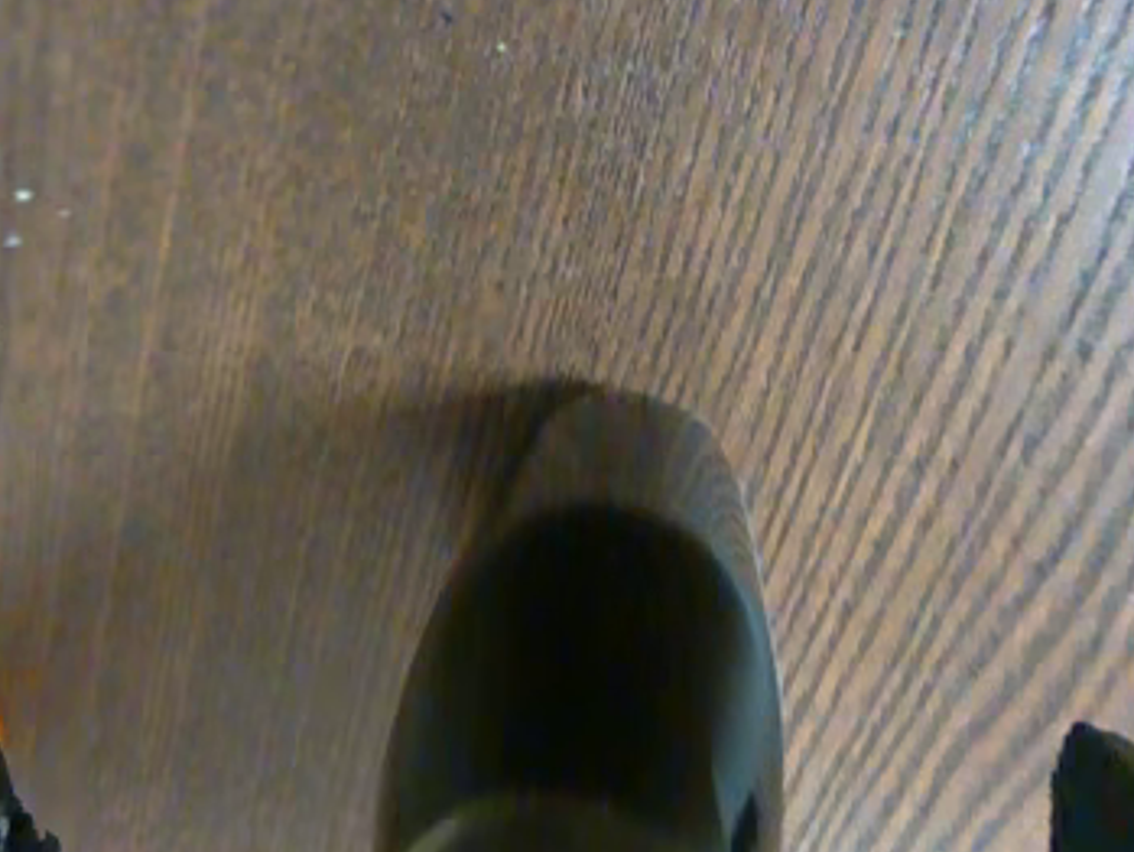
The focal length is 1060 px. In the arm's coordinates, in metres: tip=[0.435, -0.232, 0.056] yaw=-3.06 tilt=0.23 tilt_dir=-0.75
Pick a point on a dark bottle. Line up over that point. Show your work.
Dark bottle: at (586, 752)
Spot straight below the gripper: (562, 548)
Gap right in the image ≈ 0.009 m
Gap up in the image ≈ 0.016 m, ignoring height (the point only appears below the landing spot because of the viewpoint)
Image right, in the arm's axes = (cos(yaw), sin(yaw)) = (cos(-3.06), sin(-3.06)) = (-0.997, -0.082)
Image up, in the arm's axes = (-sin(yaw), cos(yaw)) = (0.082, -0.997)
Move = gap right · image right + gap up · image up = 0.009 · (-0.997, -0.082) + 0.016 · (0.082, -0.997) = (-0.008, -0.017) m
Target = tip + move = (0.435, -0.232) + (-0.008, -0.017) = (0.427, -0.249) m
Distance to move = √((-0.008)² + (-0.017)²) = 0.019 m
Lined up before the move (within 0.02 m)? 0.019 < 0.02, so yes
